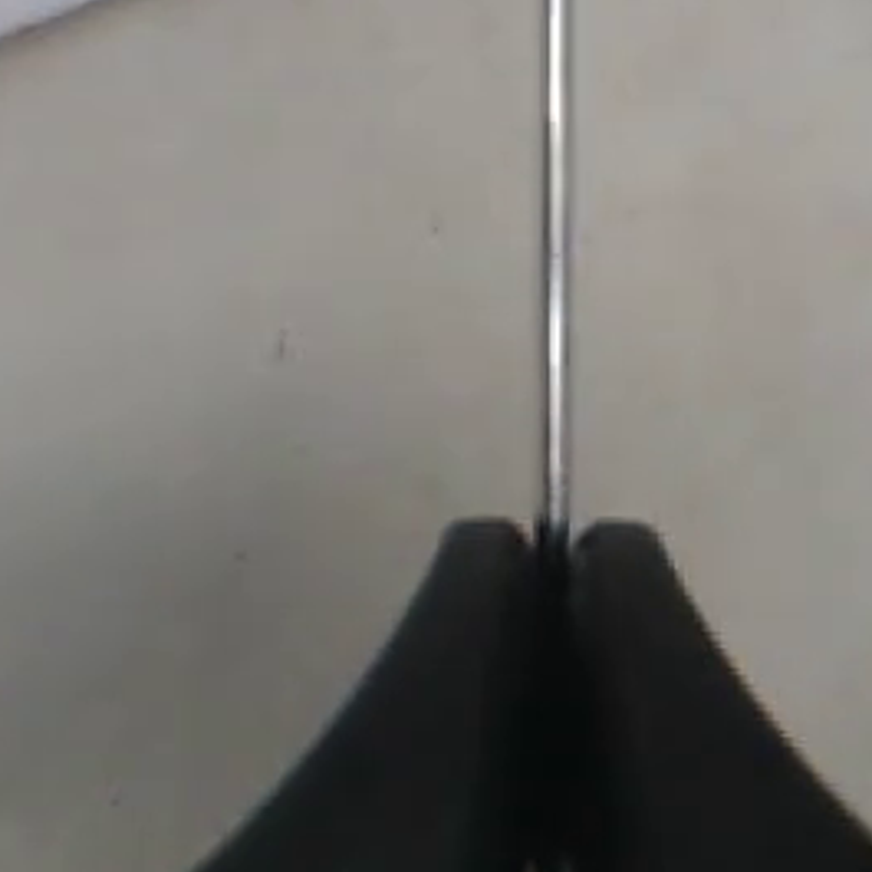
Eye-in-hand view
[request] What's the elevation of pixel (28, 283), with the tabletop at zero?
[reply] about 0.000 metres
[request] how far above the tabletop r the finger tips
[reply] about 0.102 metres
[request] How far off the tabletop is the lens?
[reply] about 0.181 metres
